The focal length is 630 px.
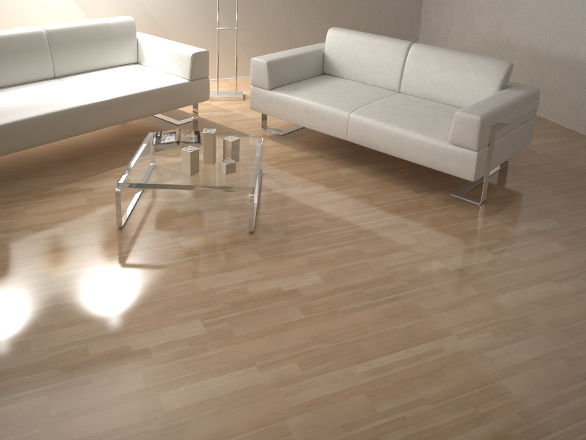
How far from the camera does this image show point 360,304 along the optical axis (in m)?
2.84

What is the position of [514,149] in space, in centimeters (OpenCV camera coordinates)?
(140, -44, 392)

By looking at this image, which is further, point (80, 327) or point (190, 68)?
point (190, 68)

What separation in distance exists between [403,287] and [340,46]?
90.0 inches

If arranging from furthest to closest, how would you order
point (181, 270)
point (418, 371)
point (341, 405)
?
1. point (181, 270)
2. point (418, 371)
3. point (341, 405)

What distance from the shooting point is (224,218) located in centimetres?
348

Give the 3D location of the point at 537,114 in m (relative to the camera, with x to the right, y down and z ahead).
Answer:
(2.10, -0.89, 5.30)

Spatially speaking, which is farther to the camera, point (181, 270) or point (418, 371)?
point (181, 270)

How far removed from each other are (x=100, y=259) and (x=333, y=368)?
1273 mm

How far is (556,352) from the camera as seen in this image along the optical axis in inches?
103

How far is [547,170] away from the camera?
4241 millimetres

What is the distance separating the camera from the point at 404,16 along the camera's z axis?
21.0ft

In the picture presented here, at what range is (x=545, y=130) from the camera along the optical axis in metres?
4.96

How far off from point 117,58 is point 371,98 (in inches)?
76.5

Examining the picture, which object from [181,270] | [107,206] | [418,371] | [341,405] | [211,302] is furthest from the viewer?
[107,206]

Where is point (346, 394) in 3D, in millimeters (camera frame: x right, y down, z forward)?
(189, 606, 2367)

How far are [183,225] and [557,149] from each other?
112 inches

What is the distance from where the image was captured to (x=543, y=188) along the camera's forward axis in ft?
13.0

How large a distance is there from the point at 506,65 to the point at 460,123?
0.73 meters

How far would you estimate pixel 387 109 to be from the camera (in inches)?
157

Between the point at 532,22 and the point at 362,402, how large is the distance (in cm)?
402

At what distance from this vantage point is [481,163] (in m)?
3.55
